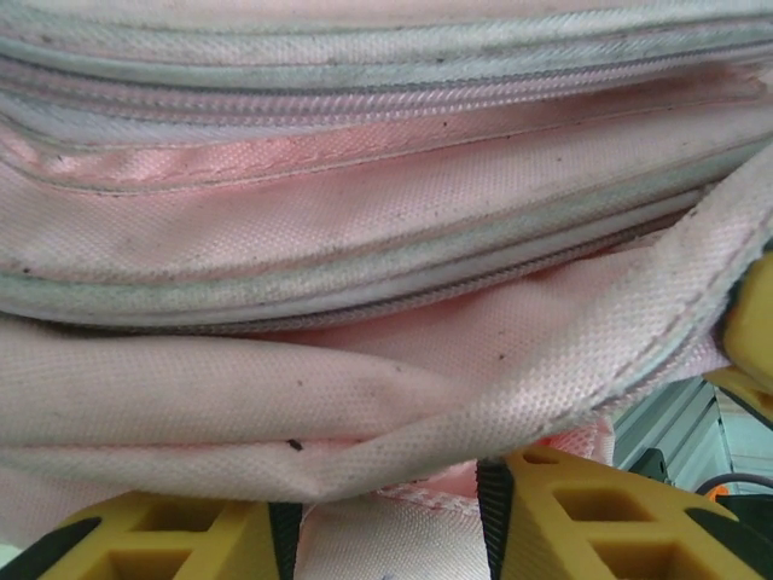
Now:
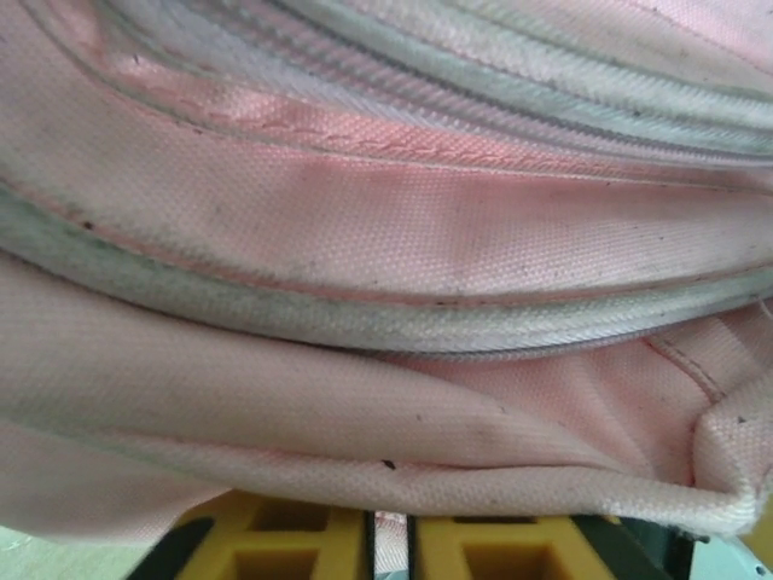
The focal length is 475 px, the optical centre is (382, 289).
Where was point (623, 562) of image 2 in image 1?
on the gripper
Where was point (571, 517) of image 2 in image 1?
on the gripper
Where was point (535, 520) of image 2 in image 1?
on the gripper
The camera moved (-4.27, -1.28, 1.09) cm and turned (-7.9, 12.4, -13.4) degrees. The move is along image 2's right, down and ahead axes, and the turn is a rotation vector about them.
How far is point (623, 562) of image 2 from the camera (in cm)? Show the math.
In image 1: it moves with the camera, so can't triangulate
Estimated depth: about 5.2 cm
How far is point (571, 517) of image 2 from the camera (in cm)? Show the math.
In image 1: it moves with the camera, so can't triangulate
Estimated depth: about 6.1 cm
